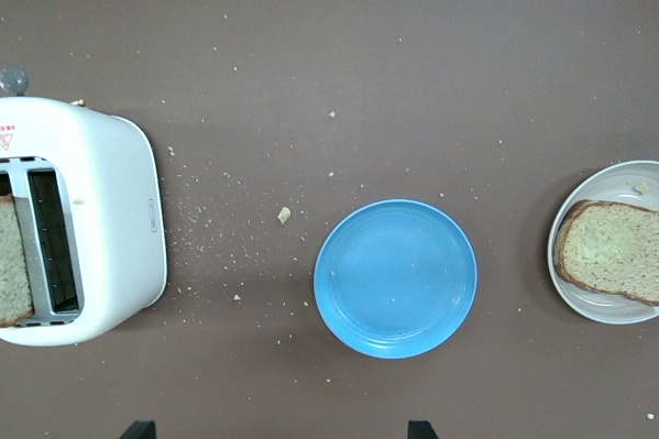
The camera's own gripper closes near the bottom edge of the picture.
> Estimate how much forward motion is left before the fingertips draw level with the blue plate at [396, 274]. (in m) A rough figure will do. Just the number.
0.37
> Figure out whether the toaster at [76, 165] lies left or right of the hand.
left
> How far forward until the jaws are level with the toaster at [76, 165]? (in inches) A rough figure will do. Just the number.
8
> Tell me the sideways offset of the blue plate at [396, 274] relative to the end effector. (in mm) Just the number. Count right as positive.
117
